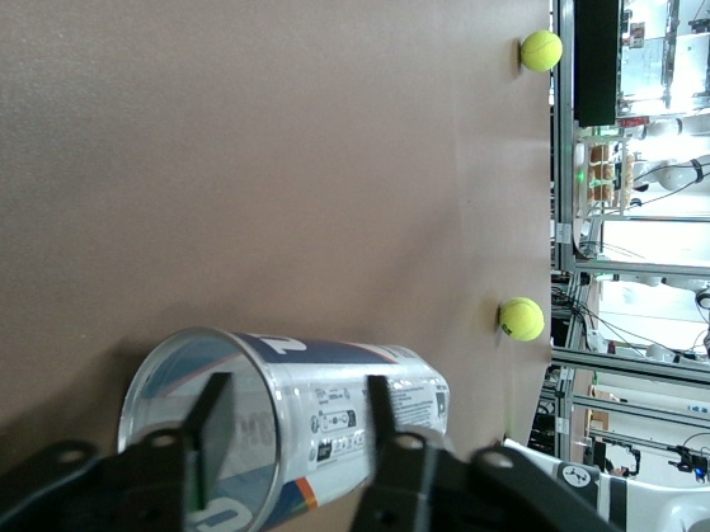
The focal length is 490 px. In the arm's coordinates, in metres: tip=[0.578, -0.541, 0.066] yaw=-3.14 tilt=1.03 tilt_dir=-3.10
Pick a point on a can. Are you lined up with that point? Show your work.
Can: at (299, 452)
Spot straight below the gripper: (292, 417)
Error right in the picture ≈ -0.001 m
Error up in the picture ≈ -0.011 m
Picture right, in the arm's axes = (cos(yaw), sin(yaw)) = (cos(-3.14), sin(-3.14)) = (-1.000, -0.002)
Picture up, in the arm's axes = (-sin(yaw), cos(yaw)) = (0.002, -1.000)
Move = error right * picture right + error up * picture up = -0.001 * (-1.000, -0.002) + (-0.011) * (0.002, -1.000) = (0.001, 0.011) m
Target = tip + move = (0.578, -0.541) + (0.001, 0.011) = (0.579, -0.530) m
Distance to move = sqrt(0.001^2 + 0.011^2) = 0.011 m
Lined up (within 0.02 m)? 0.011 < 0.02, so yes
